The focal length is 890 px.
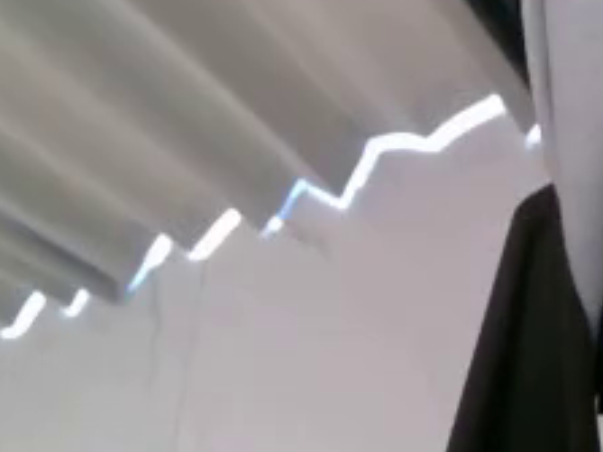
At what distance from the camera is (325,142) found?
155.3 centimetres

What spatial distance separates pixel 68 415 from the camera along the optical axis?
5.730 ft

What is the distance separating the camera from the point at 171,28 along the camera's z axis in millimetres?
1386

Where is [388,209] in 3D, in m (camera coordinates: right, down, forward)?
(0.153, -0.028, 1.515)

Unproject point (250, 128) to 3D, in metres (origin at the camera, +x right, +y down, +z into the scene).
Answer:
(-0.076, -0.162, 1.530)

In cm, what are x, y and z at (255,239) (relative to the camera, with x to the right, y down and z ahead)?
(-7.4, 2.6, 169.4)

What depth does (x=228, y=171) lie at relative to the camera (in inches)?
63.08

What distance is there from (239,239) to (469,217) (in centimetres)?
50.1

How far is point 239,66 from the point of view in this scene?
4.737 ft

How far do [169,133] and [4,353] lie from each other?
72.4 centimetres

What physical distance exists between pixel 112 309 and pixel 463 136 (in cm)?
78.8

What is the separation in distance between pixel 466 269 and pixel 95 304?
853 mm

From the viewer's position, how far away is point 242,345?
61.46 inches

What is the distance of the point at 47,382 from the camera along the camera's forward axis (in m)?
1.844

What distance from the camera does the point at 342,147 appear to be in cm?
156.9

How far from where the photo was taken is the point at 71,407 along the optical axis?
1.756 metres
